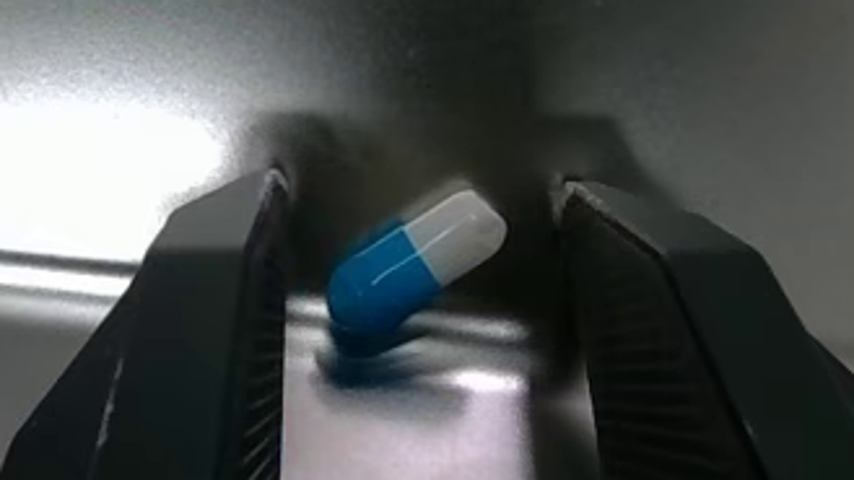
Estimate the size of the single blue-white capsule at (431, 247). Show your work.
True size ≈ 2.0 cm
Edges: (334, 321), (487, 206)
Size in the image = sqrt((487 - 334)^2 + (321 - 206)^2) = 191 px
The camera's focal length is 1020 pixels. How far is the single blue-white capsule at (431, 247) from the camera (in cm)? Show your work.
Depth = focal length * true size / size in the image = 1020 * 2.0 / 191 = 10.7 cm
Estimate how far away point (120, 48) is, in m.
0.10
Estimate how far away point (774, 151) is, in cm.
10.5
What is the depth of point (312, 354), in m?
0.11
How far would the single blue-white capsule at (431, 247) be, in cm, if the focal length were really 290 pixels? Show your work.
Depth = focal length * true size / size in the image = 290 * 2.0 / 191 = 3.0 cm
